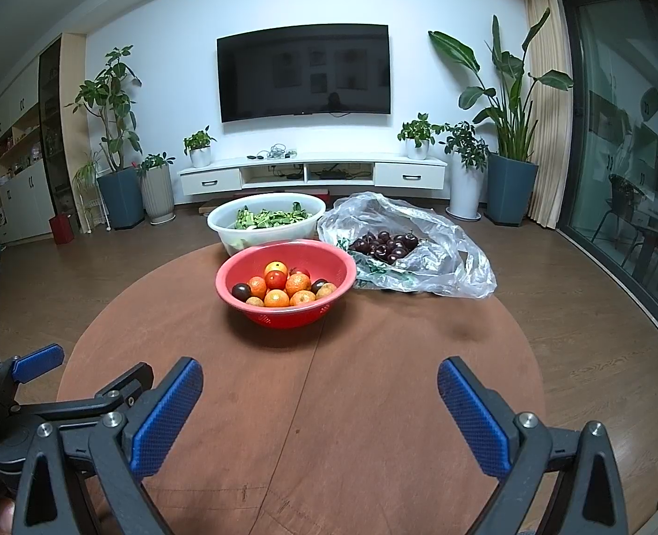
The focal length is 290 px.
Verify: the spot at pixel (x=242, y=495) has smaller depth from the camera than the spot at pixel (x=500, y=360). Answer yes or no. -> yes
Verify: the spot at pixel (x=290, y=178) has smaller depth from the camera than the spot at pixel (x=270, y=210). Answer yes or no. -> no
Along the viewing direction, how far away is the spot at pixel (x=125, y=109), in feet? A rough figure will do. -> 5 feet
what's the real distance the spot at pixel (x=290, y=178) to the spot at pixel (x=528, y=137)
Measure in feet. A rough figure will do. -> 6 feet
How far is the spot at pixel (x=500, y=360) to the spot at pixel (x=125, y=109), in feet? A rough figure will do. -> 9 feet
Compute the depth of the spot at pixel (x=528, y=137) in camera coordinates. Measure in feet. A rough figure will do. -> 6 feet
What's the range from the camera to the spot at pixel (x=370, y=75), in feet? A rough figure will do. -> 6 feet
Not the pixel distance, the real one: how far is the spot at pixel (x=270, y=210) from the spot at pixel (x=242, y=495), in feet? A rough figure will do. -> 2 feet
